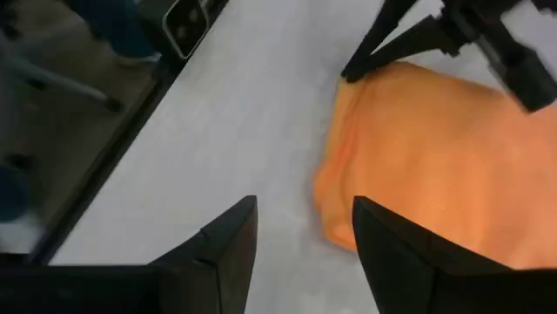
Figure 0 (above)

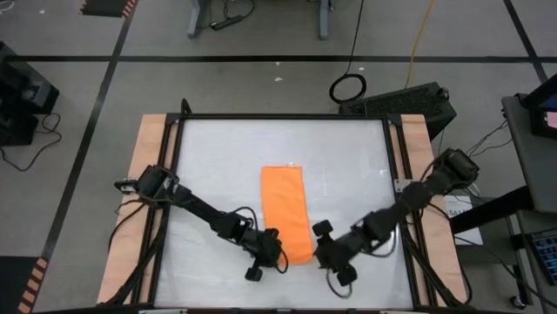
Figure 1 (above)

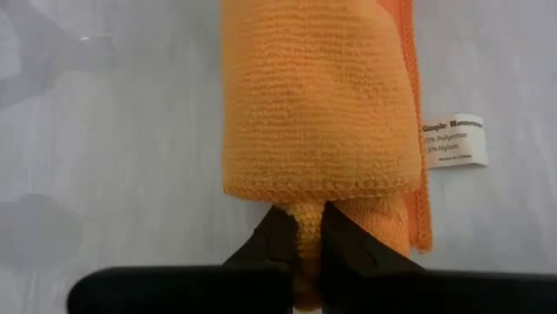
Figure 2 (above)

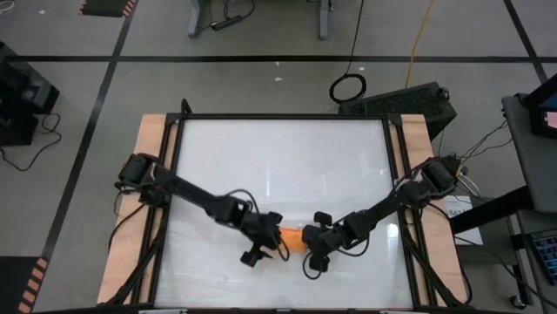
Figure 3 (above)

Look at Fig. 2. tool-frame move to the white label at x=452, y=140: 6 centimetres to the right, 2 centimetres up and 2 centimetres forward.
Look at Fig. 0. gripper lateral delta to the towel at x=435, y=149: 11 centimetres to the right.
